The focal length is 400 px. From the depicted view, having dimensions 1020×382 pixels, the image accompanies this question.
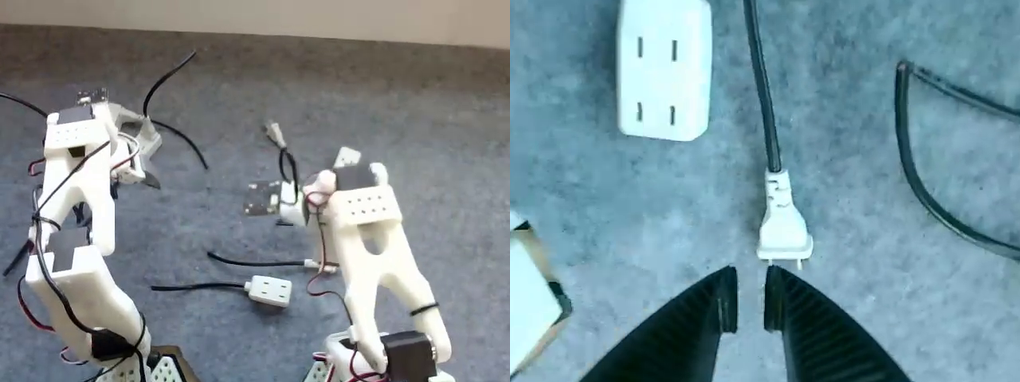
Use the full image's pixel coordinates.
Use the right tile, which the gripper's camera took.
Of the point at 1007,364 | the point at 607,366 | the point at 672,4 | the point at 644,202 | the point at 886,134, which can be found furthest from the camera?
the point at 1007,364

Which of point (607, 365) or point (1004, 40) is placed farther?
point (1004, 40)

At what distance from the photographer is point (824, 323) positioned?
101 millimetres

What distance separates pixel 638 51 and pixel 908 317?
0.554 ft

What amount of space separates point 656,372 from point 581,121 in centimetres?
12.1

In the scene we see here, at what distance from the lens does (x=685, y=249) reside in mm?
192

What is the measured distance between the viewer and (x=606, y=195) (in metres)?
0.183

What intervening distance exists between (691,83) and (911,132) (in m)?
0.087

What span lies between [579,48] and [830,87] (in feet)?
0.322

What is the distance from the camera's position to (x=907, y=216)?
17.6cm

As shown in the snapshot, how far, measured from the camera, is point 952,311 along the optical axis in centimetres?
19.6

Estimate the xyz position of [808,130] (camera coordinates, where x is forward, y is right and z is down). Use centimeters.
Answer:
(16.4, 1.8, -2.4)

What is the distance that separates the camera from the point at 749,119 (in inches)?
6.46

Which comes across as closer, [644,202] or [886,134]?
[886,134]

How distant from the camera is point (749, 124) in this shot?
165mm

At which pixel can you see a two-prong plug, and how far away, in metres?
[783,230], 0.174 metres

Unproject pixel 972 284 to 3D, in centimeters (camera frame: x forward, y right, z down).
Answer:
(18.8, 9.7, 4.4)

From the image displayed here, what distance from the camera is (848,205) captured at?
0.576ft
